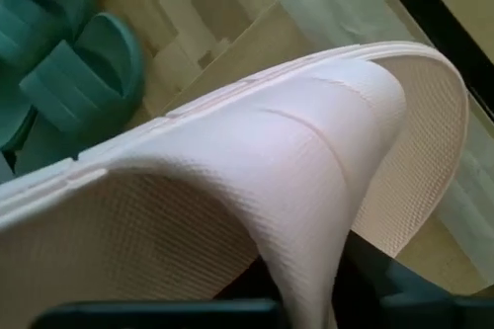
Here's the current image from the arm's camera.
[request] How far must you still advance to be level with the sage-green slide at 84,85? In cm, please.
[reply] 27
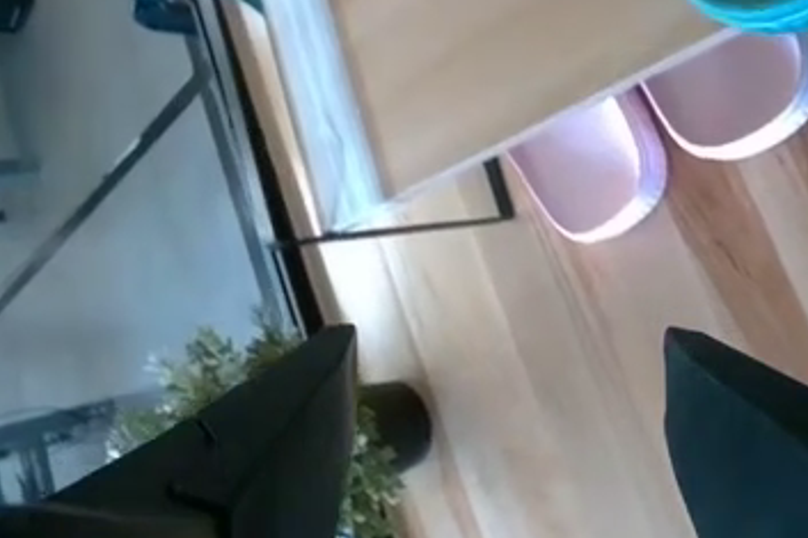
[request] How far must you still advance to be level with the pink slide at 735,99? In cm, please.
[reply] 25
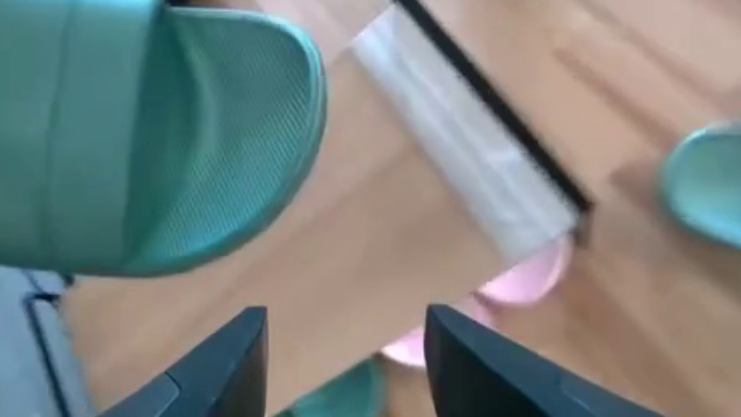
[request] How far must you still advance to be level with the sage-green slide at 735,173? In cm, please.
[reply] 27
